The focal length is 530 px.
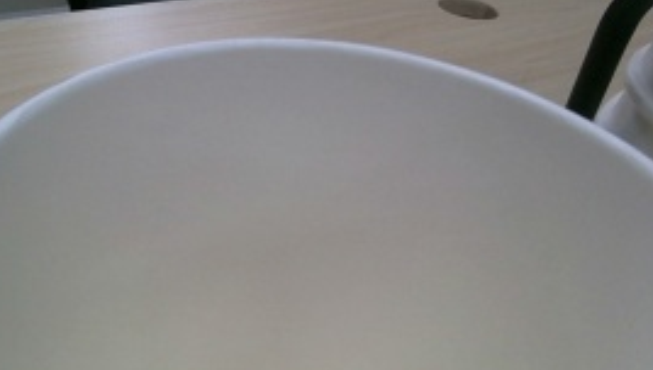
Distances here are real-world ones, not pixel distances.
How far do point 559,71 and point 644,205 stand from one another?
1.042 feet

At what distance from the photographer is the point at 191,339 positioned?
10.2cm

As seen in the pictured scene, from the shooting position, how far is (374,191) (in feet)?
0.338

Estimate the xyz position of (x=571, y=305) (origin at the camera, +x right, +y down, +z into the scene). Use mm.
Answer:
(39, 19, 91)

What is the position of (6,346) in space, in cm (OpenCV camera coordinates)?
(-4.3, 2.2, 6.6)

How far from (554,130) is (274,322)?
0.064 m

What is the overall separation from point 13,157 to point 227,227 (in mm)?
41

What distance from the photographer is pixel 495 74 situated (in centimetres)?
35.7

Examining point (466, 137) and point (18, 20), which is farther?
point (18, 20)

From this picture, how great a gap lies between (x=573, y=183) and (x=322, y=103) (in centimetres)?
4.3

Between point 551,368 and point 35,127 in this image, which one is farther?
point 551,368

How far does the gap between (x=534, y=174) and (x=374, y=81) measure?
3.1 centimetres

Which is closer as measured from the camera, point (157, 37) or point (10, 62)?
point (10, 62)

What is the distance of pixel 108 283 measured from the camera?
3.38 inches

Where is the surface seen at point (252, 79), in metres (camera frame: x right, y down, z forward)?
(-0.013, -0.019, 0.093)

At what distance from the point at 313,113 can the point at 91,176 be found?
0.041 metres

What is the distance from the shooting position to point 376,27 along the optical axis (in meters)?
0.395

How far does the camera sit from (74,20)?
34.1cm

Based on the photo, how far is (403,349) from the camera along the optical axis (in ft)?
0.355

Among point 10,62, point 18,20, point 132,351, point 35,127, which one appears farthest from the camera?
point 18,20

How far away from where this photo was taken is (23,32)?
31.7 centimetres

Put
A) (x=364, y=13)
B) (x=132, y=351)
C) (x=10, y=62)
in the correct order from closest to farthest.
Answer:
(x=132, y=351), (x=10, y=62), (x=364, y=13)

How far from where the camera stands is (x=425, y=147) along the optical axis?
0.328ft
